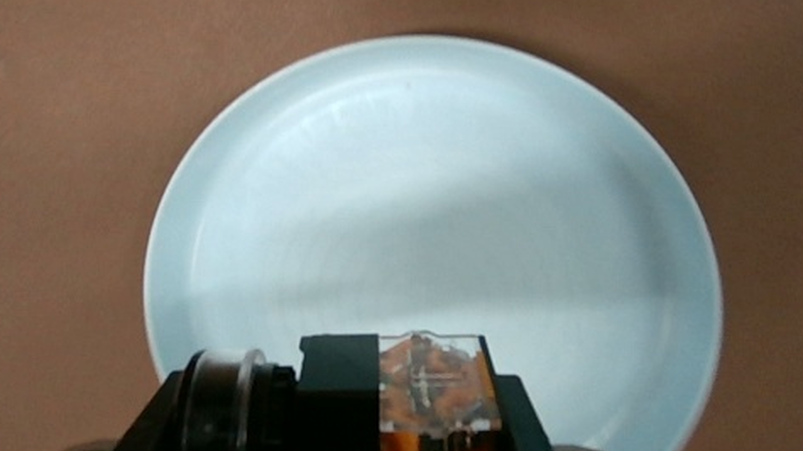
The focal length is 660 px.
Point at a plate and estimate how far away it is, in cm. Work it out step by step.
Position in the image: (416, 183)
Opposite edges: (175, 174), (720, 302)
Size in pixels = √((720 - 175)² + (302 - 174)²) = 560 px
Physical size ≈ 17.3 cm
Distance = focal length · physical size / size in pixels = 660 · 17.3 / 560 = 20.4 cm
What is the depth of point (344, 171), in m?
0.215
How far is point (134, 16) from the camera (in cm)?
21.6
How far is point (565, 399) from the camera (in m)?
0.227
